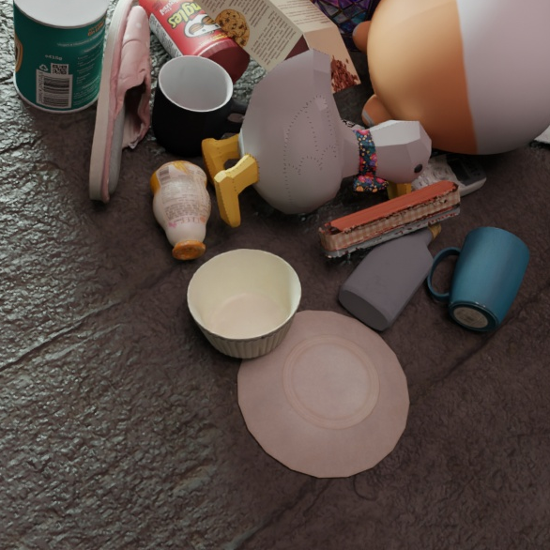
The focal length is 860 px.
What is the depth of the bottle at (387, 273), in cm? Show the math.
Endpoints: (429, 228), (361, 321)
Real size ~ 13.7 cm
Size in pixels = sqrt((429 - 361)**2 + (321 - 228)**2) = 115 px
Distance = focal length * real size / size in pixels = 860 * 13.7 / 115 = 102.5 cm
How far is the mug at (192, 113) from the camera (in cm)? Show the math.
Endpoints: (196, 55), (196, 156)
Real size ~ 11.9 cm
Size in pixels = 156 - 55 = 101 px
Distance = focal length * real size / size in pixels = 860 * 11.9 / 101 = 101.3 cm
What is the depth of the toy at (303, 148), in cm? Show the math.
Endpoints: (216, 196), (427, 134)
Real size ~ 25.4 cm
Size in pixels = sqrt((427 - 216)**2 + (196 - 134)**2) = 220 px
Distance = focal length * real size / size in pixels = 860 * 25.4 / 220 = 99.3 cm
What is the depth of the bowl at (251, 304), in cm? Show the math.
Endpoints: (186, 302), (300, 302)
Real size ~ 11.9 cm
Size in pixels = 300 - 186 = 114 px
Distance = focal length * real size / size in pixels = 860 * 11.9 / 114 = 89.8 cm
